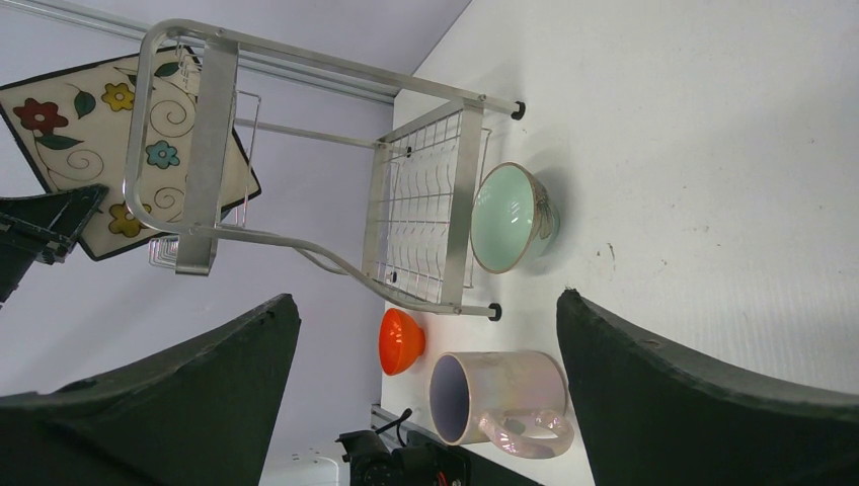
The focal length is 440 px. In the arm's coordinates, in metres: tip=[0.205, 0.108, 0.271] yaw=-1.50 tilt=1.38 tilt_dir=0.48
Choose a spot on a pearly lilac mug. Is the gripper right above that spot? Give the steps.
Pearly lilac mug: at (490, 387)
Where the gripper would land: (823, 322)
Gap right in the picture ≈ -0.216 m
Gap up in the picture ≈ -0.046 m
Picture right, in the arm's axes = (cos(yaw), sin(yaw)) = (cos(-1.50), sin(-1.50)) = (0.071, -0.997)
Picture up, in the arm's axes = (-sin(yaw), cos(yaw)) = (0.997, 0.071)
Move = gap right × picture right + gap up × picture up = -0.216 × (0.071, -0.997) + (-0.046) × (0.997, 0.071) = (-0.061, 0.212) m
Goal = tip + move = (0.205, 0.108) + (-0.061, 0.212) = (0.144, 0.320) m
Distance to move = √((-0.061)² + 0.212²) = 0.221 m
Lined up (within 0.02 m)? 0.221 ≥ 0.02, so no
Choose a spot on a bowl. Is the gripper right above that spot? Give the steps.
Bowl: at (514, 215)
Where the gripper would land: (823, 322)
Gap right in the picture ≈ -0.256 m
Gap up in the picture ≈ 0.139 m
Picture right, in the arm's axes = (cos(yaw), sin(yaw)) = (cos(-1.50), sin(-1.50)) = (0.071, -0.997)
Picture up, in the arm's axes = (-sin(yaw), cos(yaw)) = (0.997, 0.071)
Move = gap right × picture right + gap up × picture up = -0.256 × (0.071, -0.997) + 0.139 × (0.997, 0.071) = (0.120, 0.265) m
Goal = tip + move = (0.205, 0.108) + (0.120, 0.265) = (0.325, 0.373) m
Distance to move = √(0.120² + 0.265²) = 0.291 m
Lined up (within 0.02 m)? 0.291 ≥ 0.02, so no
